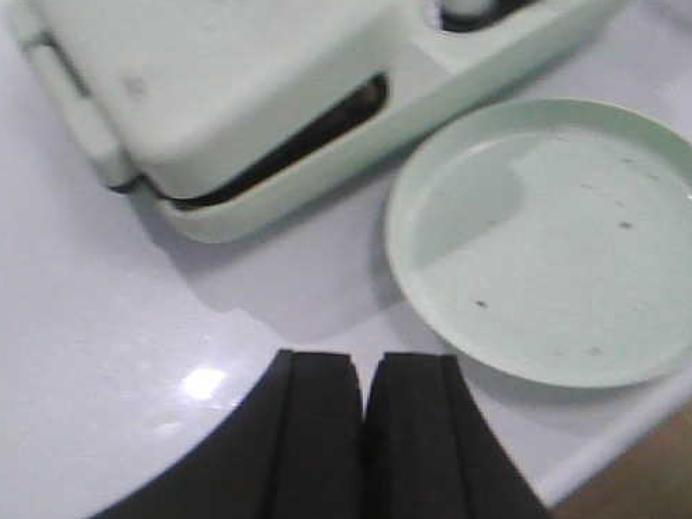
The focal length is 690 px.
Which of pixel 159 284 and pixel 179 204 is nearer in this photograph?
pixel 179 204

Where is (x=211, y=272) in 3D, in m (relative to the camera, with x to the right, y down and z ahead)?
(-0.079, 0.007, 0.407)

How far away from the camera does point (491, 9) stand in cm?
39.7

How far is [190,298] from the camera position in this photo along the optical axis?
0.399m

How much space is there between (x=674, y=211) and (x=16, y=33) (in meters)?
0.399

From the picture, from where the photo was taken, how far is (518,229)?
1.253 ft

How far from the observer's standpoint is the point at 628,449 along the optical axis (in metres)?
0.318

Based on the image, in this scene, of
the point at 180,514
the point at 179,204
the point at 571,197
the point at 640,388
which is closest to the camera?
the point at 180,514

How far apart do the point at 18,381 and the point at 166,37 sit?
0.666ft

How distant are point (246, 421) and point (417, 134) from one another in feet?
1.066

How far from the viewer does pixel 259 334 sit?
14.91 inches

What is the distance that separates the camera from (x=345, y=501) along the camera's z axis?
80 mm

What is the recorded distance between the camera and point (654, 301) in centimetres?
34.5

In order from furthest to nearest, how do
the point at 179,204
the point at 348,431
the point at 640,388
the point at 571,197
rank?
the point at 571,197 > the point at 179,204 > the point at 640,388 > the point at 348,431

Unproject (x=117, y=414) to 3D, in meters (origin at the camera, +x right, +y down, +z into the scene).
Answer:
(-0.119, 0.080, 0.367)

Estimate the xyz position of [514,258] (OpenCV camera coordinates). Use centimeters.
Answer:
(9.2, -0.1, 37.3)

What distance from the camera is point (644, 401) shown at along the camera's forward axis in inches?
12.70

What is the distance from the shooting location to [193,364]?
14.78 inches

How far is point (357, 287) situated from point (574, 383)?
126mm

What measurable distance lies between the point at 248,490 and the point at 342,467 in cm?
1.3

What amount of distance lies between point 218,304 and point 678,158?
271 millimetres

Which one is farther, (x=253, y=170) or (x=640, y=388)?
(x=253, y=170)

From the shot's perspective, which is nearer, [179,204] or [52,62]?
[179,204]
